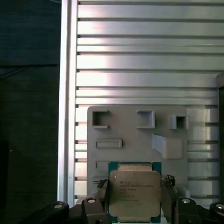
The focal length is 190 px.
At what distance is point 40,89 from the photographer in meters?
1.29

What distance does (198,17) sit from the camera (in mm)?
414

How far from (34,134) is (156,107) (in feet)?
3.52

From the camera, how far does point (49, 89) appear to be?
4.218 feet

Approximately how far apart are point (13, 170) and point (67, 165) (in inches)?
41.30

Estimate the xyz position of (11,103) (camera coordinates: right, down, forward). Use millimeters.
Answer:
(-680, -59, 1297)

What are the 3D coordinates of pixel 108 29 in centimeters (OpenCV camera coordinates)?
(-0.6, -18.8, 42.5)

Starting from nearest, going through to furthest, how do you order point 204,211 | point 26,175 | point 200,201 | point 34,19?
point 204,211 → point 200,201 → point 26,175 → point 34,19

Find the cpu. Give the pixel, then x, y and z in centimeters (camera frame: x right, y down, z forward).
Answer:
(134, 193), at (1.8, 6.8, 15.1)

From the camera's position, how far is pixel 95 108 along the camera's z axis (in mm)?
373

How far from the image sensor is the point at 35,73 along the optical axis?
4.270 feet

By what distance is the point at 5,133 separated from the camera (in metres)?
1.28

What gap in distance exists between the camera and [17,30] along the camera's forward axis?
1341 mm

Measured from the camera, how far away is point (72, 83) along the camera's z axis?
42.0 centimetres

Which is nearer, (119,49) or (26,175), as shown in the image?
(119,49)

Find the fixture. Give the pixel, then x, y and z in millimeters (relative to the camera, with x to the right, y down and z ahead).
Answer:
(134, 135), at (48, 51, 399)

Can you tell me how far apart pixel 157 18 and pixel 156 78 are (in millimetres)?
140

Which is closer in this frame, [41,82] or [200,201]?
[200,201]

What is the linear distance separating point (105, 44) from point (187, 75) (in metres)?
0.20
